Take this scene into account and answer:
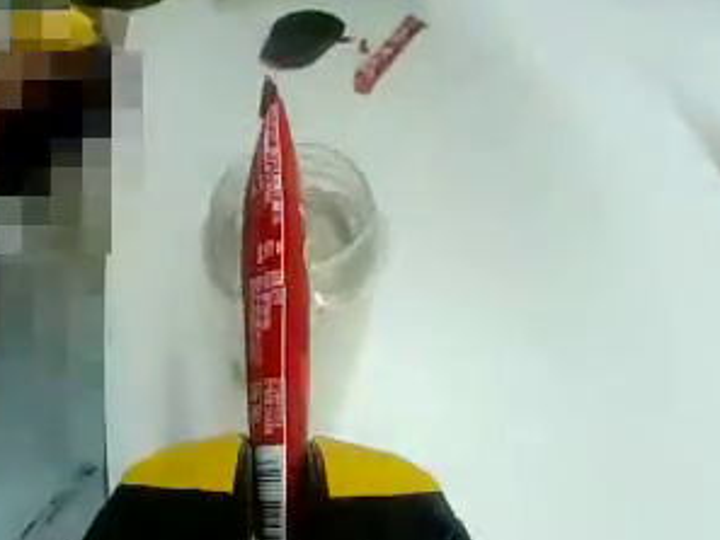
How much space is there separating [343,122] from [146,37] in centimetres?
26.6

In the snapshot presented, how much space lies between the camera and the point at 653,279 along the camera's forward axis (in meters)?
0.38

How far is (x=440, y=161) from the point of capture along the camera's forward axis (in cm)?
43.1

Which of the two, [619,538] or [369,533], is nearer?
[369,533]

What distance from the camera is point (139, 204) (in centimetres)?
38.2

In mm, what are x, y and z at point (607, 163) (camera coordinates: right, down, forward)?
(242, -94, 448)

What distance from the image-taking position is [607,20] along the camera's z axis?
602 millimetres

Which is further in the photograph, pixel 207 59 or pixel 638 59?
pixel 638 59

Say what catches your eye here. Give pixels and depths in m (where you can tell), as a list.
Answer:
- long red coffee stick pouch (275, 274): 0.122 m
- white table (568, 371): 0.340 m
- clear cup (333, 231)
- red torn strip (389, 52): 0.506 m
- black scrap (301, 37): 0.486 m

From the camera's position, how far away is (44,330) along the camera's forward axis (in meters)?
0.32

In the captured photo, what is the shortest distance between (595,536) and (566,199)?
10.78 inches

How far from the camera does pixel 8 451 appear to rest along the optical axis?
27.1 centimetres

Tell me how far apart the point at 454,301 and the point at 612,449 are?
16.0 cm

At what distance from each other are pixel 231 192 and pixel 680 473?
1.176ft

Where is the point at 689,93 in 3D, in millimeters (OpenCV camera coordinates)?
(434, -204, 532)

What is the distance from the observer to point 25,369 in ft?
0.99

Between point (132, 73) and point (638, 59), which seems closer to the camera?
point (132, 73)

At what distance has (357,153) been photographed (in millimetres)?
428
